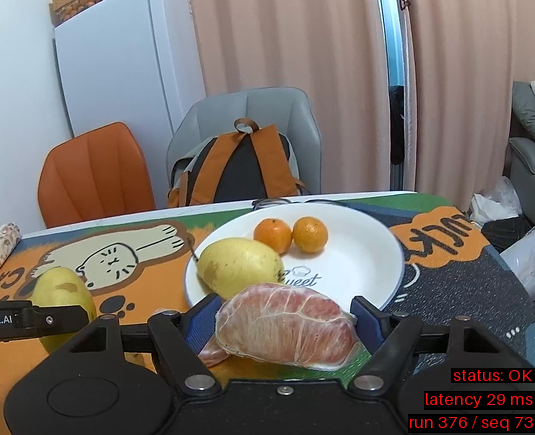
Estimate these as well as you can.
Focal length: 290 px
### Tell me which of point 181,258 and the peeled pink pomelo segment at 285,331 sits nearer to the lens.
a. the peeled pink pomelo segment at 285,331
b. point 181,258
a.

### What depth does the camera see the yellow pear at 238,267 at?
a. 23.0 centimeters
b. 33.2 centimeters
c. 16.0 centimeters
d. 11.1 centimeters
a.

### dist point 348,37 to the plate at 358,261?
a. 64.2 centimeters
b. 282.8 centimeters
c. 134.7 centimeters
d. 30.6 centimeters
c.

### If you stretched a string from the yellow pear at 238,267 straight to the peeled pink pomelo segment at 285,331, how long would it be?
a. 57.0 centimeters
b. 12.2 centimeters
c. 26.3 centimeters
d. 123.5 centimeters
b.

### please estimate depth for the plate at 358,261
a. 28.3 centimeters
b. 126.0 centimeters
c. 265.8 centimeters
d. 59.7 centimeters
a.

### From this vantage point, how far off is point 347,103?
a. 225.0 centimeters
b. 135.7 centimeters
b.

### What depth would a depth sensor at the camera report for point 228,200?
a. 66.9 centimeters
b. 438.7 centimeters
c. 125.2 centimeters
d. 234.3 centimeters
a.

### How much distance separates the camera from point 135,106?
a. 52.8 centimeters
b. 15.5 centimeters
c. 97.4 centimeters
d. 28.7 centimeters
c.

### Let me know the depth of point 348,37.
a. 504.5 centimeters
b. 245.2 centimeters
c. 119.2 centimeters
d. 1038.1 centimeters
c.

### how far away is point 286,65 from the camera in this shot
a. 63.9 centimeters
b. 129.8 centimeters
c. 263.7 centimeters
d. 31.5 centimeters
b.

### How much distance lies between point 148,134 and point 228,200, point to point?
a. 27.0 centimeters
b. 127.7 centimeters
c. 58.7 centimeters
c.

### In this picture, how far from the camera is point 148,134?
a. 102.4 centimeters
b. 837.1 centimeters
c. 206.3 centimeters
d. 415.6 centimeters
a.

